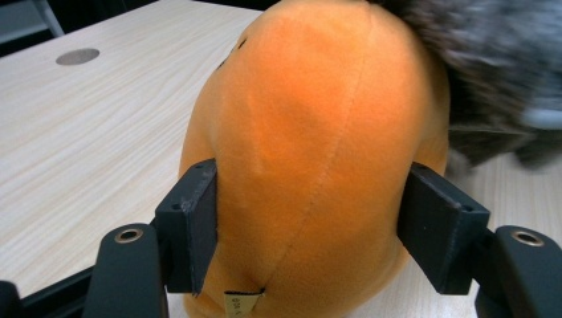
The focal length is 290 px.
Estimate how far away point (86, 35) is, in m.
0.415
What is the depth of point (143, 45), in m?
0.382
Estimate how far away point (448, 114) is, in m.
0.101
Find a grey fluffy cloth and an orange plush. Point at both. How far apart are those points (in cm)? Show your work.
Grey fluffy cloth: pixel (495, 37), depth ≈ 7.5 cm
Orange plush: pixel (321, 111), depth ≈ 7.3 cm
Offset in the image plane ≈ 5.0 cm
Depth offset = 7.5 − 7.3 = 0.2 cm
Distance = √(offset in the image plane² + depth offset²) = √(5.0² + 0.2²) = 5.0 cm
